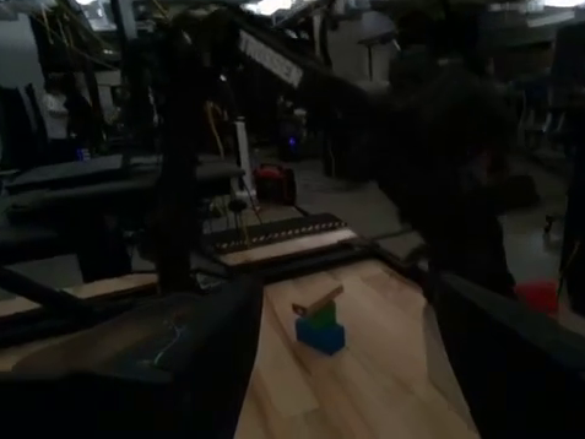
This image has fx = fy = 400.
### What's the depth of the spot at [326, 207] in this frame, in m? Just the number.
3.993

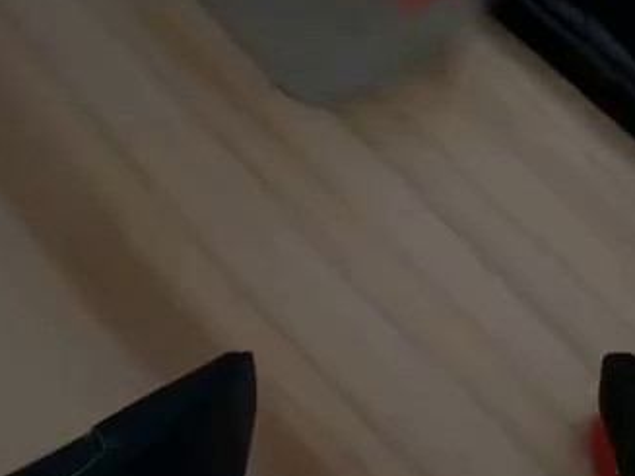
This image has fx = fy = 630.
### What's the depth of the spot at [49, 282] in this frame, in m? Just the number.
0.250

